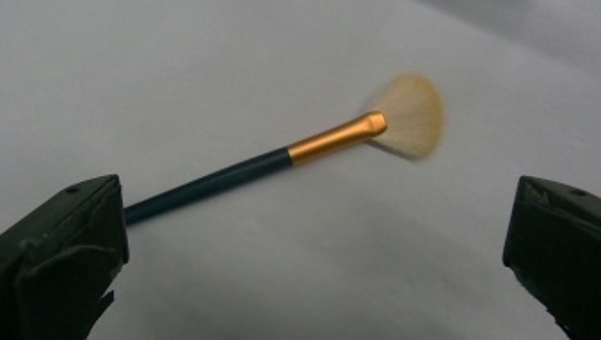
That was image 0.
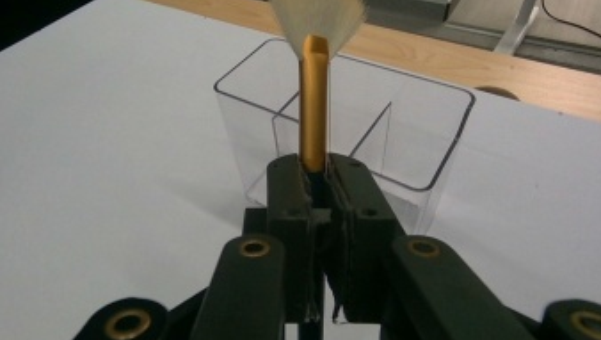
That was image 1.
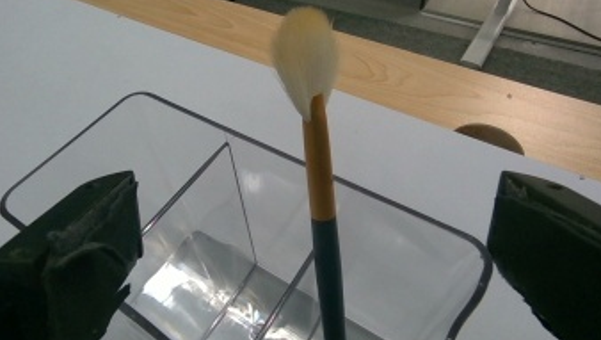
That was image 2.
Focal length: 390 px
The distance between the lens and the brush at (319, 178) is 0.104 m.
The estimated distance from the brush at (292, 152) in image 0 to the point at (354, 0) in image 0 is 0.068 m.
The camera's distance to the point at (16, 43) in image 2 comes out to 0.342 m.
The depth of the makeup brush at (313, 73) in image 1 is 0.095 m.
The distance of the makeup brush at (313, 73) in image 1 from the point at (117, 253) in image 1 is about 0.232 m.
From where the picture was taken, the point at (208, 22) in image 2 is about 0.393 m away.
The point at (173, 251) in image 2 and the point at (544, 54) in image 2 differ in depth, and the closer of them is the point at (173, 251) in image 2.
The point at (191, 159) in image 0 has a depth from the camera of 0.144 m.
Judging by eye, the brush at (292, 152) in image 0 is 0.137 m from the camera.
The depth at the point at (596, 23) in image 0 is 0.150 m.
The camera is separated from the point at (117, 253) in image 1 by 0.266 m.
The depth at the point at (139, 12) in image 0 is 0.157 m.
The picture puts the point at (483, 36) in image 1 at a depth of 1.598 m.
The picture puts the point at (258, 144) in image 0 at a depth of 0.144 m.
